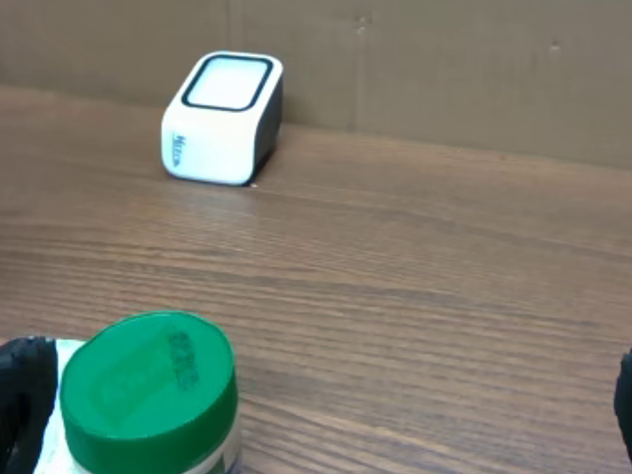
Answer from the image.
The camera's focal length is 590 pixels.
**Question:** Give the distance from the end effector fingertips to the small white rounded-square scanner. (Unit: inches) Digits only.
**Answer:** 17.6

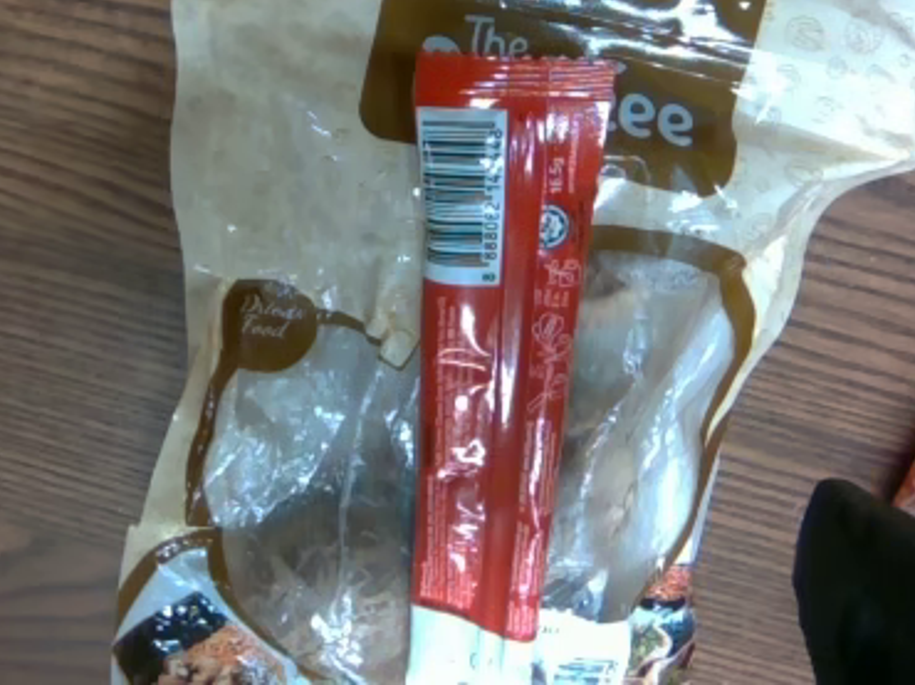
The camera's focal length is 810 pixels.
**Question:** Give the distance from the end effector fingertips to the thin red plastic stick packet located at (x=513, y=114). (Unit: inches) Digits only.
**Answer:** 3.0

